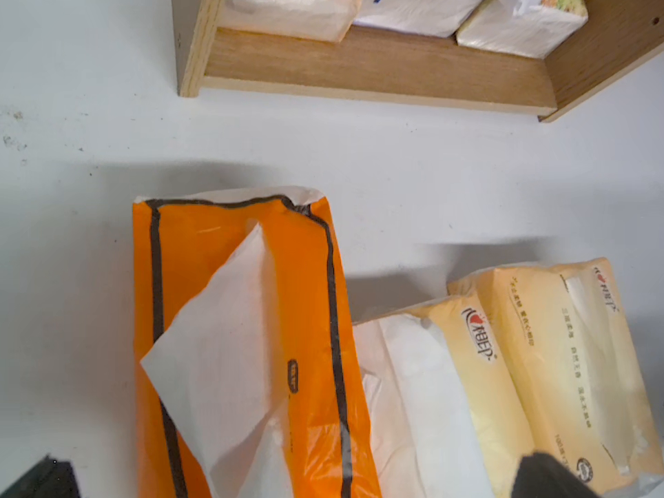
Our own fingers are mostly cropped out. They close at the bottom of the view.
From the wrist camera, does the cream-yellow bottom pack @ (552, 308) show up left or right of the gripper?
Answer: right
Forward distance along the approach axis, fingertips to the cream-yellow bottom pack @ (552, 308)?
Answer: 0.155 m
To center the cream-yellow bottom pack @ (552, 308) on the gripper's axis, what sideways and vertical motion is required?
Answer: 0.148 m to the right; 0.079 m down
